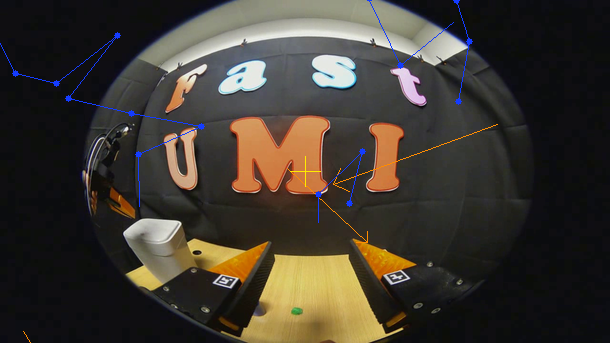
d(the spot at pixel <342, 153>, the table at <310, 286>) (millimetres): 575
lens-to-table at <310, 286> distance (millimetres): 429
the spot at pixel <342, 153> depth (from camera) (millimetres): 509
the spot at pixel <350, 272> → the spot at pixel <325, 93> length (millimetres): 814
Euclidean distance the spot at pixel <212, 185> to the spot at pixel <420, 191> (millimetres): 889
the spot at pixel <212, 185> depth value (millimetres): 545
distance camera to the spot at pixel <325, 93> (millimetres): 482
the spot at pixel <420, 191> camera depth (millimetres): 529
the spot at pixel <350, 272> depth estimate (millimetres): 498
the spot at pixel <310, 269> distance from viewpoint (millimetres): 543
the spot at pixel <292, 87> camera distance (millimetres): 484
